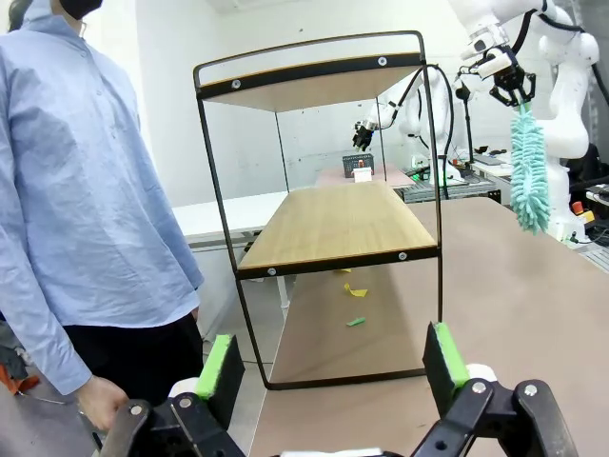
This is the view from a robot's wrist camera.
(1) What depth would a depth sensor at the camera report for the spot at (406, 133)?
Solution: 2.675 m
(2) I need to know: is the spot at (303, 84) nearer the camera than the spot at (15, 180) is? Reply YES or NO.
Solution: YES
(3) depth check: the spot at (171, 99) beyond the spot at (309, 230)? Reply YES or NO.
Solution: YES
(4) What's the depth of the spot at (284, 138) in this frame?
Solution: 3.549 m
